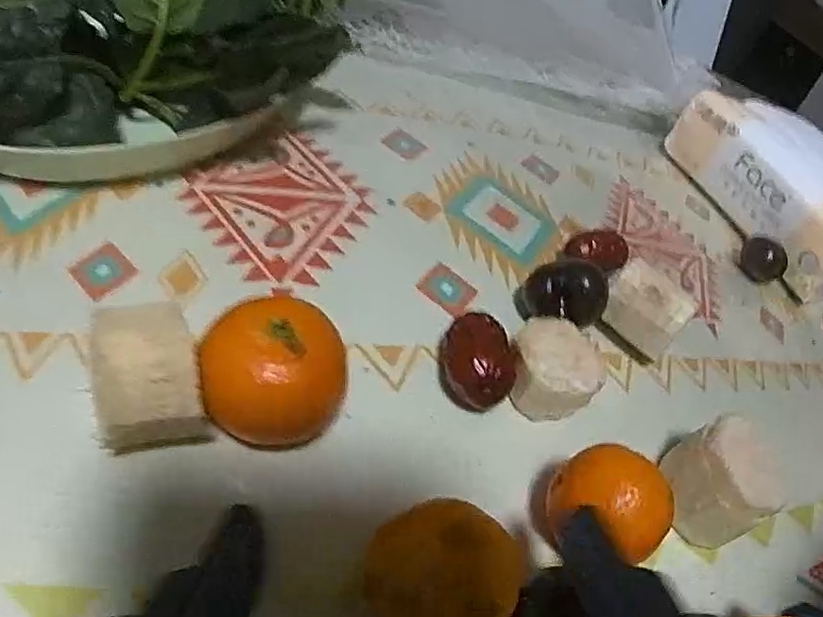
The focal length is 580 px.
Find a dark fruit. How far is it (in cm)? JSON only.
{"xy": [562, 288], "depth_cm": 18.7}
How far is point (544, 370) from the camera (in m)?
0.17
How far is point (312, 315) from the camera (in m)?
0.14
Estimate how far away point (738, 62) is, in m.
1.16
